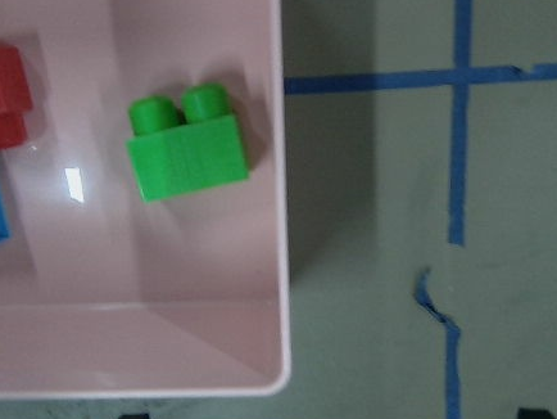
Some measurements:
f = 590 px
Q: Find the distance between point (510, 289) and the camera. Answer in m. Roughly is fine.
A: Depth: 0.38 meters.
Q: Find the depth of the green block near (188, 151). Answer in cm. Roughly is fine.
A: Maybe 34 centimeters.
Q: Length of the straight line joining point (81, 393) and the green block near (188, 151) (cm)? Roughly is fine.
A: I get 14 centimeters.
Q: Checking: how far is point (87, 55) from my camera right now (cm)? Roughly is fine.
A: Roughly 36 centimeters from the viewpoint.
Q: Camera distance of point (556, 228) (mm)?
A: It's about 368 millimeters away.
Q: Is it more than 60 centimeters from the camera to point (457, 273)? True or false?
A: false
